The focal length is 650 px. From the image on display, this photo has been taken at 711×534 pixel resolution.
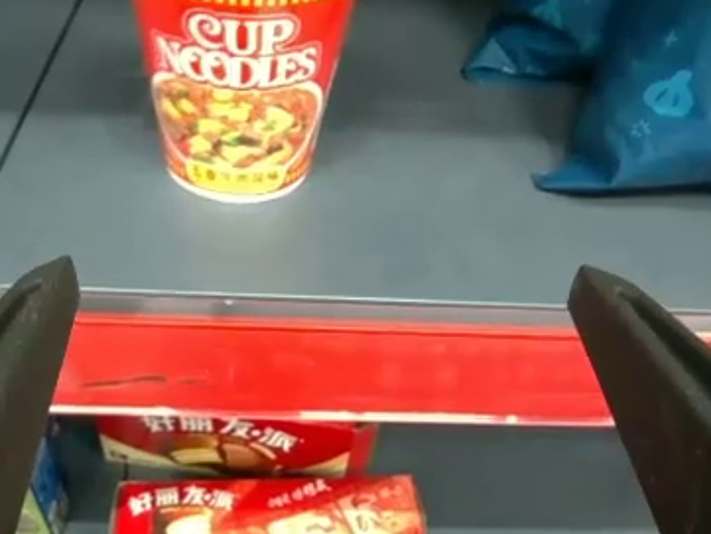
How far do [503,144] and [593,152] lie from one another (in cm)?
4.4

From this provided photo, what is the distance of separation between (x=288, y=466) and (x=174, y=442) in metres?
0.104

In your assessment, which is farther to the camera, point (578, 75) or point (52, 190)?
point (578, 75)

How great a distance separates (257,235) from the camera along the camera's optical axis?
263 millimetres

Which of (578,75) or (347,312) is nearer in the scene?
(347,312)

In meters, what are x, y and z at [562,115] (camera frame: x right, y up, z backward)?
(0.111, 0.083, -0.371)

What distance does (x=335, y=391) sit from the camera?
0.802 feet

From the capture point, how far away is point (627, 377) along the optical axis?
0.108 meters

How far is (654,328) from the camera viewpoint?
10.9cm

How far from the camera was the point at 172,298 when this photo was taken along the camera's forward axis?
0.232 meters

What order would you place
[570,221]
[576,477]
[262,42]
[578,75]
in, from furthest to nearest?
[576,477], [578,75], [570,221], [262,42]

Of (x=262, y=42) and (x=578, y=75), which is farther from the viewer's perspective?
(x=578, y=75)

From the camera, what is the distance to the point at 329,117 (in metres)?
0.338

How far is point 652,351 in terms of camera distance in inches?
4.02

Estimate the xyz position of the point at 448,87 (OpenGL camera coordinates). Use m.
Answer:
(0.051, 0.102, -0.380)

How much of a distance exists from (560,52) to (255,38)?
22.5cm

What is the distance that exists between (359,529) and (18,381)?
1.407 feet

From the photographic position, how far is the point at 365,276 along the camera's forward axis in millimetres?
255

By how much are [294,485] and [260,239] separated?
28.9cm

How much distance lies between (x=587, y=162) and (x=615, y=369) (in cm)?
22.8

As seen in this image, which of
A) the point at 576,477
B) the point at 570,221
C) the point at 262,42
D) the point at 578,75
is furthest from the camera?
the point at 576,477

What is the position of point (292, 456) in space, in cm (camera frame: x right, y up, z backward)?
(-5.7, -16.7, -55.7)

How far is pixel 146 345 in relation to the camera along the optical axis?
0.747ft
